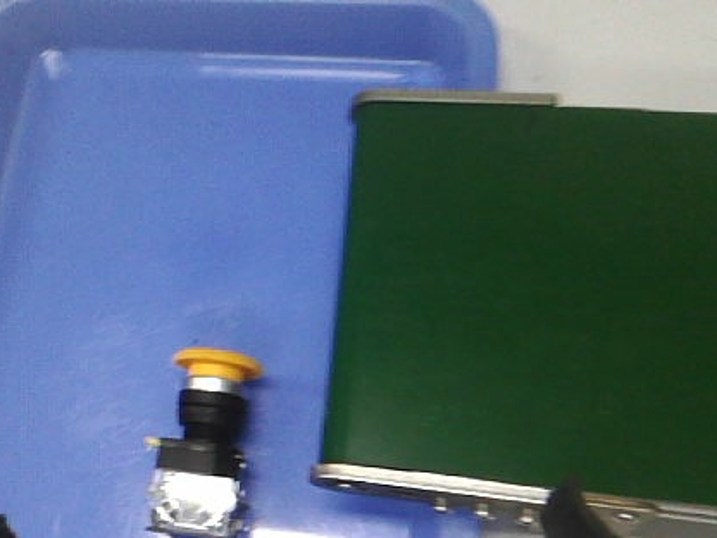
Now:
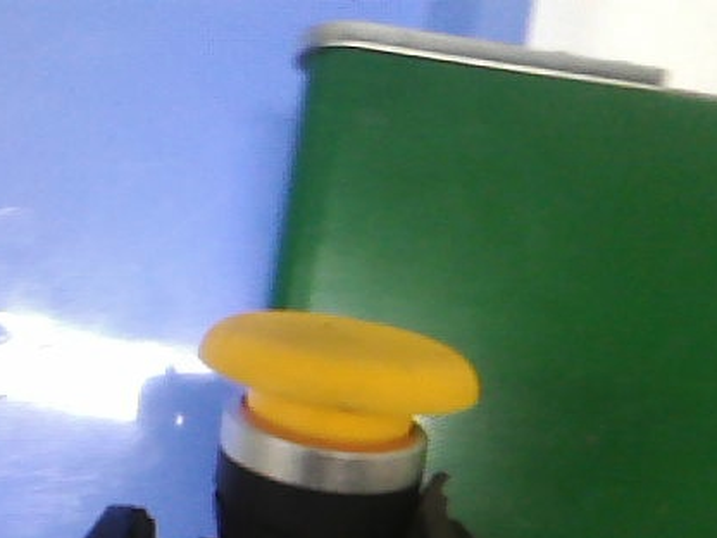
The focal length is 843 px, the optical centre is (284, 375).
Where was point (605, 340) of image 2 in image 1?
[550, 236]
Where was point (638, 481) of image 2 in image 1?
[576, 314]
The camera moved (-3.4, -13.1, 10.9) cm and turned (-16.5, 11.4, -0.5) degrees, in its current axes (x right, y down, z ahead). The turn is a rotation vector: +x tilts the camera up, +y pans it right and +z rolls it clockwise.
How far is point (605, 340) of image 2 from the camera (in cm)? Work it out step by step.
Match in image 1: (550, 236)
Lens distortion: small
Corrected for the turn = (550, 236) rotated by (16.5, -11.4, 0.5) degrees = (391, -20)
Shift in y = -20 - 340 = -360 px
Pixels from centre = -20 - 375 = -395 px
Depth = (focal length * move down - pixels from centre * move ahead) / shift = (843 * (-13.1) - (-395) * 10.9) / (-360) = (-11043.3 - (-4305.5)) / (-360) = -6737.8 / (-360) = 18.7 cm
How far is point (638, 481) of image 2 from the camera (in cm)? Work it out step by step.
Match in image 1: (576, 314)
Lens distortion: small
Corrected for the turn = (576, 314) rotated by (16.5, -11.4, 0.5) degrees = (411, 68)
Shift in y = 68 - 481 = -413 px
Pixels from centre = 68 - 375 = -307 px
Depth = (focal length * move down - pixels from centre * move ahead) / shift = (843 * (-13.1) - (-307) * 10.9) / (-413) = (-11043.3 - (-3346.3)) / (-413) = -7697 / (-413) = 18.6 cm
